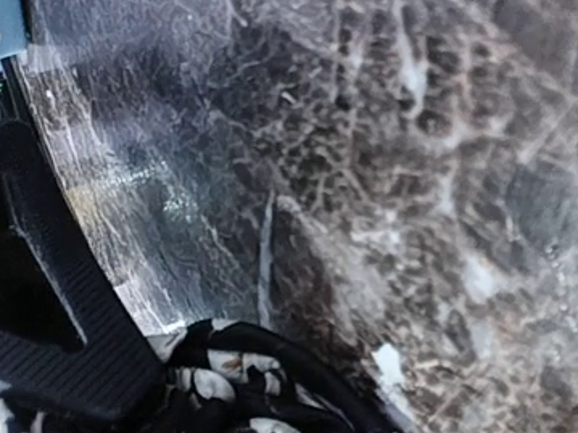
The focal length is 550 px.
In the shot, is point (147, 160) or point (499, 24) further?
point (147, 160)

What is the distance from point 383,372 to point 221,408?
30 millimetres

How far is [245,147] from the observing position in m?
0.089

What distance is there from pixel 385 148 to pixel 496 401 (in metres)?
0.031

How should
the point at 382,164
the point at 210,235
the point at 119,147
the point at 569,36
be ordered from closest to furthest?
the point at 569,36
the point at 382,164
the point at 210,235
the point at 119,147

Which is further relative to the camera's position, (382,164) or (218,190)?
(218,190)

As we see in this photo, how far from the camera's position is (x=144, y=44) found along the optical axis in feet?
0.386

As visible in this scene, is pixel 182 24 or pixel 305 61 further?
pixel 182 24

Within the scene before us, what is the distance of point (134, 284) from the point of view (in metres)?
0.222

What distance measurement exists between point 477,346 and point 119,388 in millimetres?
62

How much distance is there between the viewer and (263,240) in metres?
0.094

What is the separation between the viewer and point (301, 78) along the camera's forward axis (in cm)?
6.8

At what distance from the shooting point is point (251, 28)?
75mm

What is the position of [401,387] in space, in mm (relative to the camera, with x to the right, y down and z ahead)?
(15, 23, 71)

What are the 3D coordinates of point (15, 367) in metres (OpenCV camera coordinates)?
(-0.048, 0.026, 0.086)

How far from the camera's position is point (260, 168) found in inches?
3.42

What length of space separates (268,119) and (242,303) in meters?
0.048

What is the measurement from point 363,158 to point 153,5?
0.067m

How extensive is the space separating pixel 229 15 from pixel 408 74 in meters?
0.038

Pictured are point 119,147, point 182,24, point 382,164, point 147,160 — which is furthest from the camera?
point 119,147

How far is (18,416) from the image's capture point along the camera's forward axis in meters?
0.083

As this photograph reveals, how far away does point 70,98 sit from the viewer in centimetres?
22.8

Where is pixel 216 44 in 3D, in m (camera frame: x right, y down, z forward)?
(-0.012, -0.028, 0.086)
